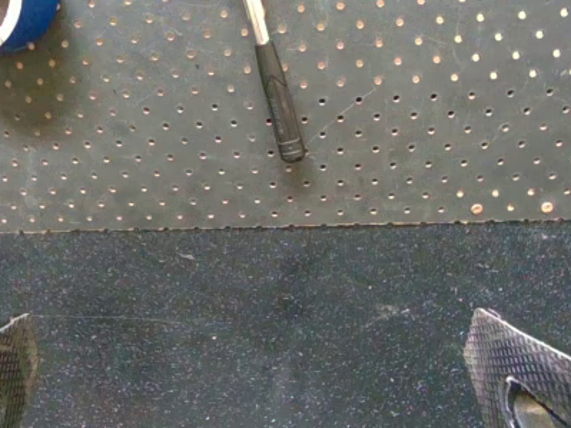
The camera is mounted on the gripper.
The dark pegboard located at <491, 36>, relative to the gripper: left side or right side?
Right, judging by the image.
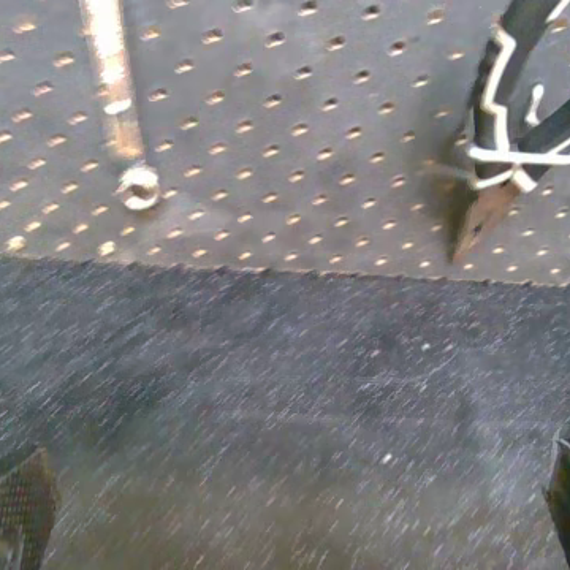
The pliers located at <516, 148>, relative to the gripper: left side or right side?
Right, judging by the image.
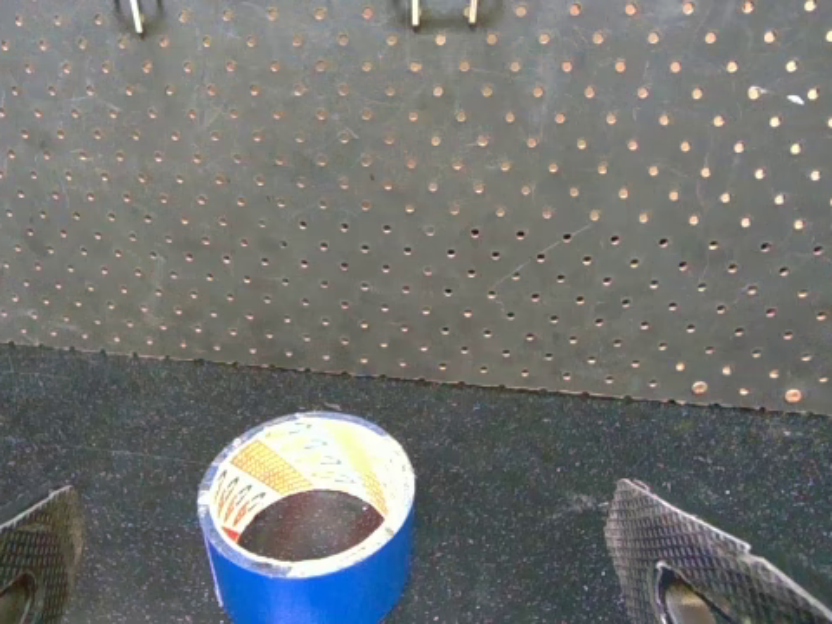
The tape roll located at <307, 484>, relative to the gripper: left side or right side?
Left, judging by the image.
